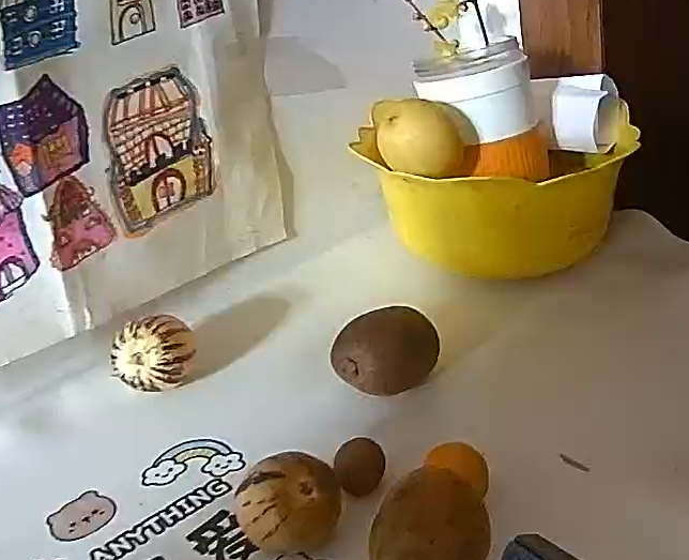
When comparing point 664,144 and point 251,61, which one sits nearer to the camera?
point 251,61

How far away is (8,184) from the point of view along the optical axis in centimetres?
46.0

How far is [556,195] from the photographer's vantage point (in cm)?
51.1

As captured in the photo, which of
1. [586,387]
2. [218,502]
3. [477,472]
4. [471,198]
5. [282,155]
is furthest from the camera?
[282,155]

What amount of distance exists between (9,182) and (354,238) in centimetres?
29.5

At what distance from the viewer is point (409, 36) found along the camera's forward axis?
65.0cm

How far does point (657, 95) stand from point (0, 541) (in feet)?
2.09

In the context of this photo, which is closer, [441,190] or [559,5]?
[441,190]

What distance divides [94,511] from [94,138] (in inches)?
9.29

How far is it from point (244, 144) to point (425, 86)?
13.7 centimetres

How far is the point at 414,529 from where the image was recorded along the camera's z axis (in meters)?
0.32

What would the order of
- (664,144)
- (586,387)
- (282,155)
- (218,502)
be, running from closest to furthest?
(218,502) → (586,387) → (282,155) → (664,144)

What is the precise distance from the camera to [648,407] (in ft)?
1.44

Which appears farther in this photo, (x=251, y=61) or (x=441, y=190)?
(x=251, y=61)

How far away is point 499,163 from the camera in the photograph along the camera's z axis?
54.0 cm

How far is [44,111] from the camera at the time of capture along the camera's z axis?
463 millimetres

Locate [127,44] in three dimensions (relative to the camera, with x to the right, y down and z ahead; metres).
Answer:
(-0.137, -0.155, 0.492)

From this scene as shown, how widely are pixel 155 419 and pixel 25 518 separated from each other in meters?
0.11

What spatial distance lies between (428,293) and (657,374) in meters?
0.18

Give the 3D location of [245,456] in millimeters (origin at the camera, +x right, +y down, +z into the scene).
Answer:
(-55, 99, 441)

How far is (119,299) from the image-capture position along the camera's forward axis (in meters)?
0.53

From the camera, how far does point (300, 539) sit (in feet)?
1.16

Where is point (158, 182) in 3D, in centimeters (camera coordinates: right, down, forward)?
(-12.5, -6.7, 53.3)
